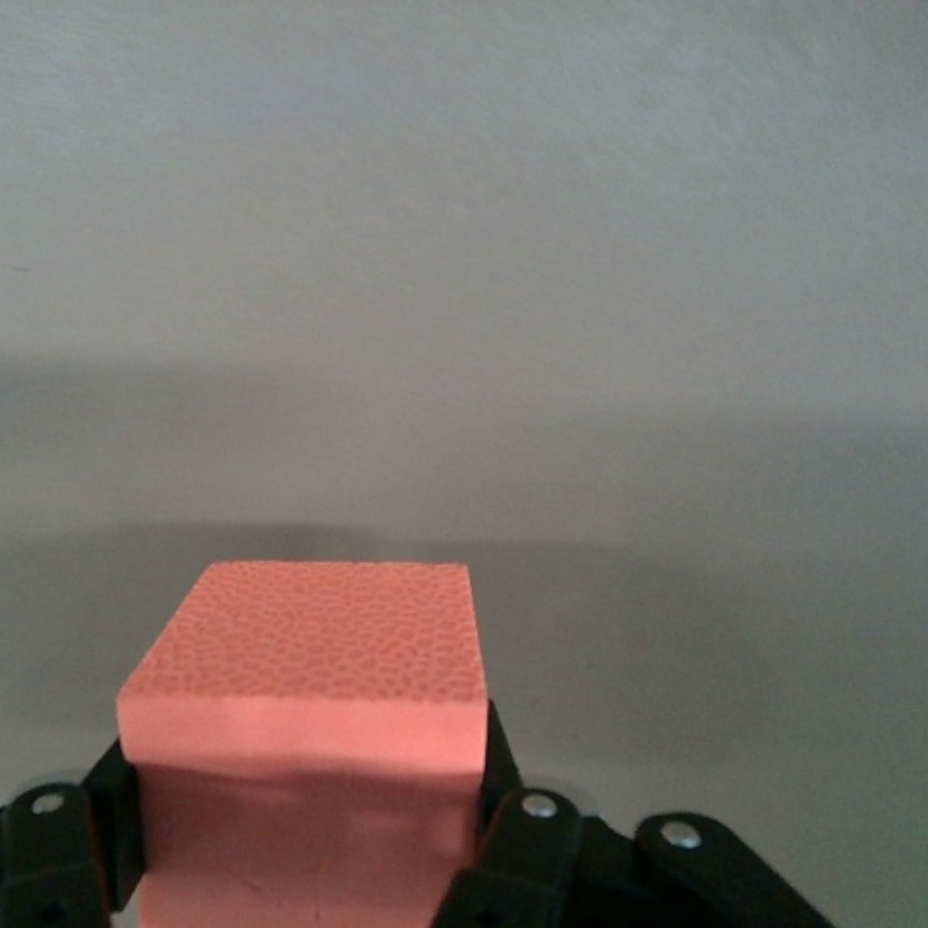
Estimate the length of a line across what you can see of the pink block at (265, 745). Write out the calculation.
Physical size ≈ 5.8 cm
Edge pixels: (122, 745), (484, 745)
Size in the image = 484 - 122 = 362 px
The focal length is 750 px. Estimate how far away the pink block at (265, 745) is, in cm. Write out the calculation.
Depth = focal length * physical size / size in the image = 750 * 5.8 / 362 = 12.0 cm
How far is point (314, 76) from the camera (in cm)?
20.0
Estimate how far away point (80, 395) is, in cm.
22.6
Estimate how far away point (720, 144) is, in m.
0.20
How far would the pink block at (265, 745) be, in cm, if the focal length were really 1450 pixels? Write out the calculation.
Depth = focal length * physical size / size in the image = 1450 * 5.8 / 362 = 23.2 cm
